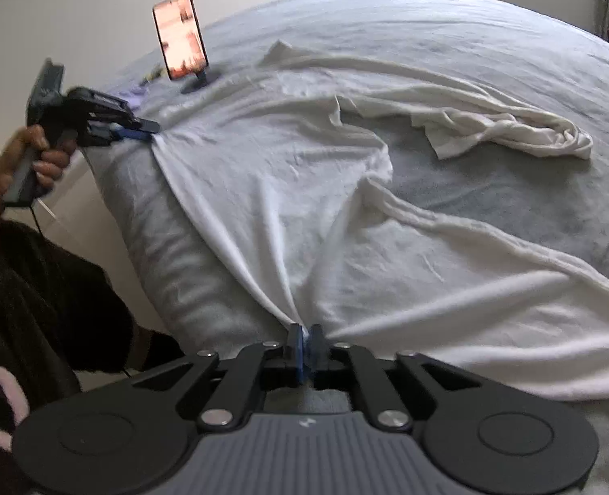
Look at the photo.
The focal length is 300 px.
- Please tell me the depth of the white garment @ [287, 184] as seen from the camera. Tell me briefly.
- Its depth is about 23.7 centimeters.
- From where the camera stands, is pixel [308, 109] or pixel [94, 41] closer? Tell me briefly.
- The closer one is pixel [308, 109].
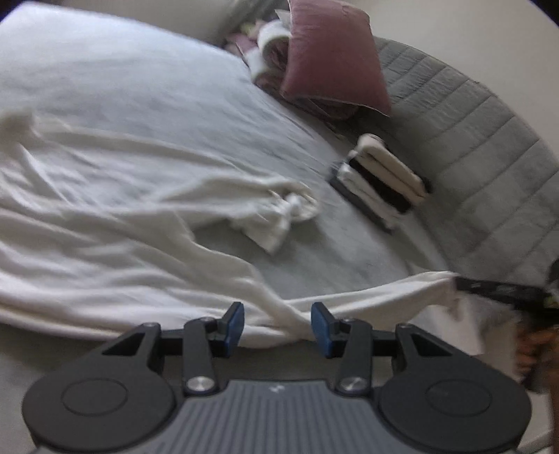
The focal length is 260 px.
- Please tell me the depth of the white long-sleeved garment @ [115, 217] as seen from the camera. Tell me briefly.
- Its depth is about 18.9 centimeters.
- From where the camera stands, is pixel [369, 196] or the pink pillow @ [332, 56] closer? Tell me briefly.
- The closer one is pixel [369, 196].
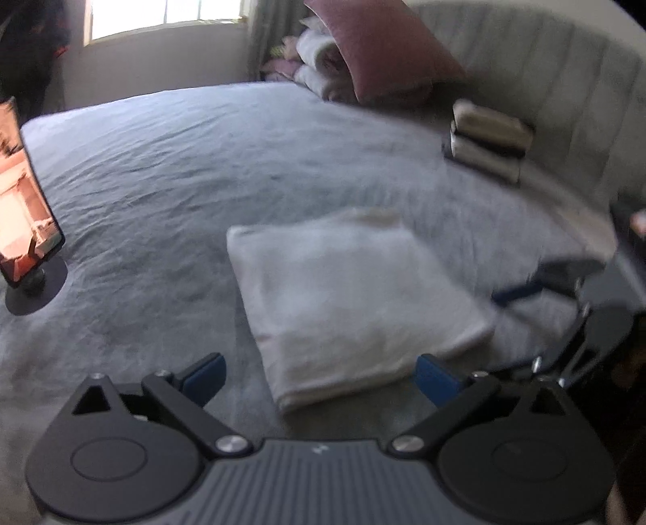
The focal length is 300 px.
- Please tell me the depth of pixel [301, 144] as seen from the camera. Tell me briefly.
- Its depth is about 52.4 centimeters.
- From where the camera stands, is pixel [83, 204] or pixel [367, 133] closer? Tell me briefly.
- The closer one is pixel [83, 204].
